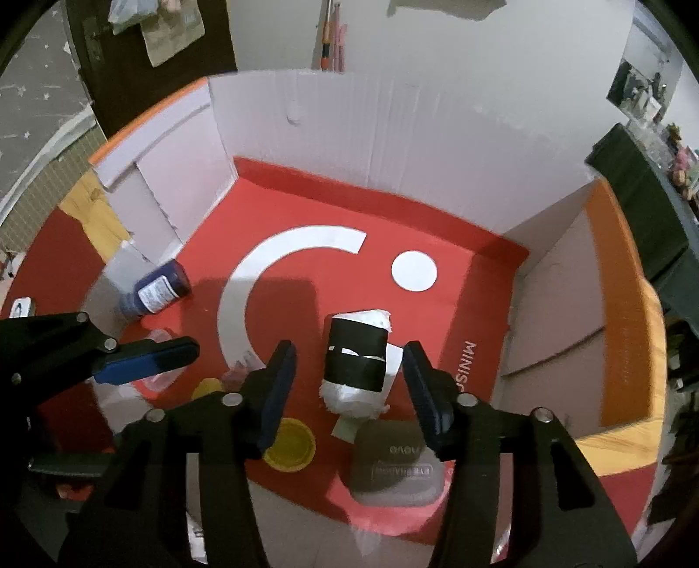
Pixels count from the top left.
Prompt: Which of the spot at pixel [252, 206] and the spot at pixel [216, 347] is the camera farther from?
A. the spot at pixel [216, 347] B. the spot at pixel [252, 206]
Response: B. the spot at pixel [252, 206]

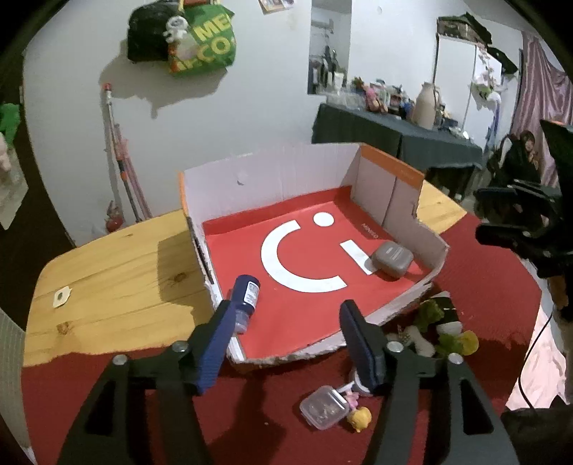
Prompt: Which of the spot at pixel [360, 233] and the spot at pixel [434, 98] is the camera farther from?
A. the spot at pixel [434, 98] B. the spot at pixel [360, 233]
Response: A. the spot at pixel [434, 98]

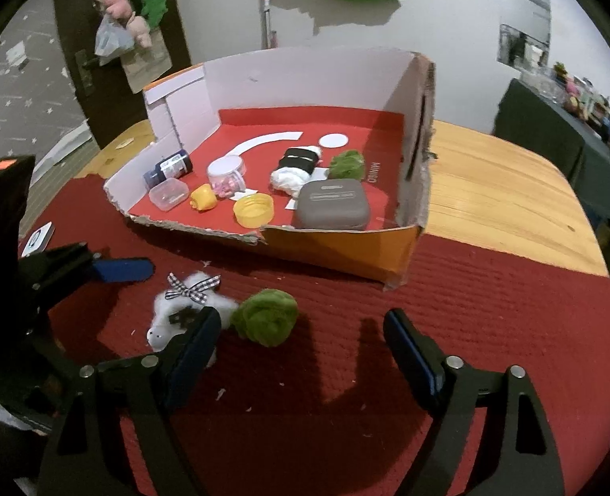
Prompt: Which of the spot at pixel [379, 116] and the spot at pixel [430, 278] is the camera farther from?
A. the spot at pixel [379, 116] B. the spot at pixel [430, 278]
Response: A. the spot at pixel [379, 116]

